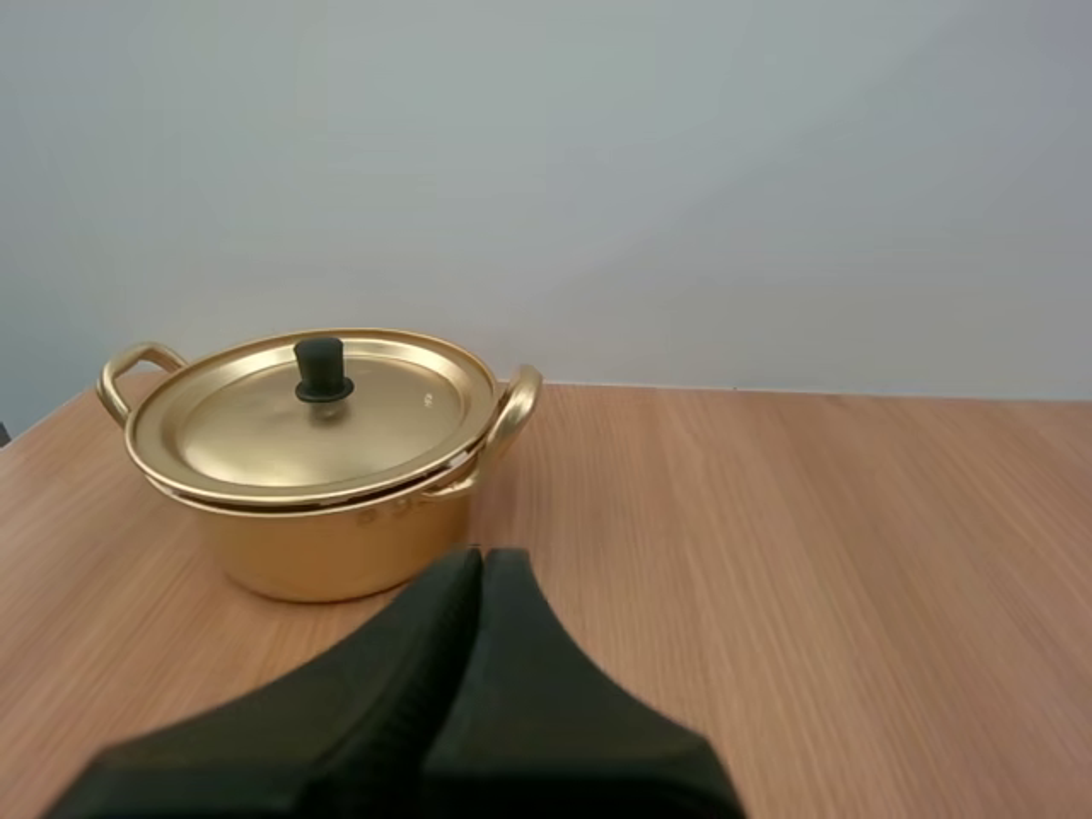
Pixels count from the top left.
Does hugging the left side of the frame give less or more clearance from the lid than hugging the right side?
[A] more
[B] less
B
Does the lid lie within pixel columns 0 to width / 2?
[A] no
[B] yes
B
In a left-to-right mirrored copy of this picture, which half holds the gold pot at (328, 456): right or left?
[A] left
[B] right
B
